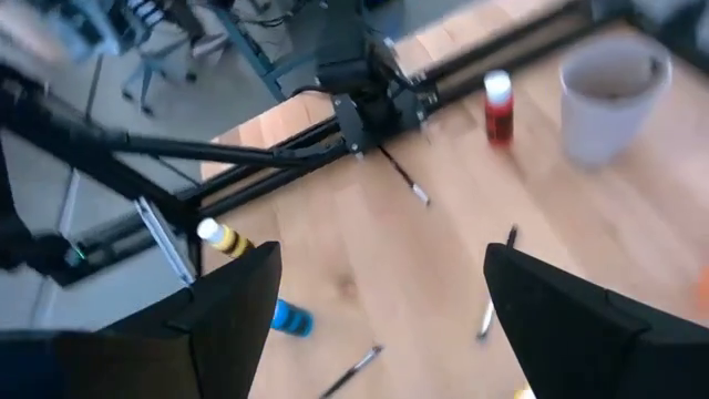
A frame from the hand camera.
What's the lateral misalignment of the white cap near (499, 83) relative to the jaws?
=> For the white cap near (499, 83): 0.155 meters to the right.
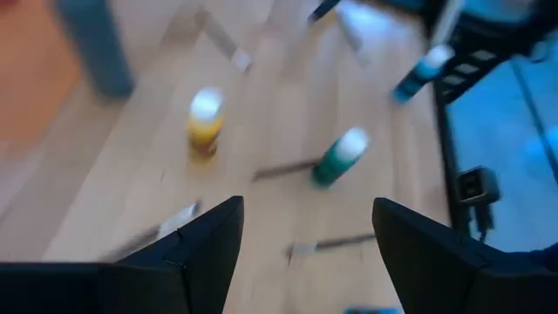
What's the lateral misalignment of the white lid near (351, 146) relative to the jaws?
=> For the white lid near (351, 146): 0.064 meters to the right.
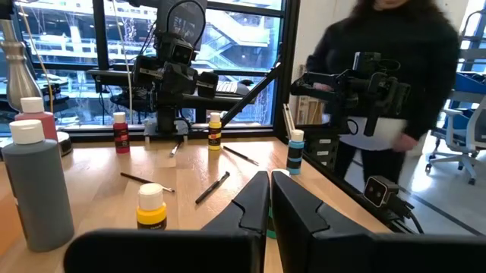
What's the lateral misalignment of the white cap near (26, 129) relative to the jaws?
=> For the white cap near (26, 129): 0.253 meters to the left.
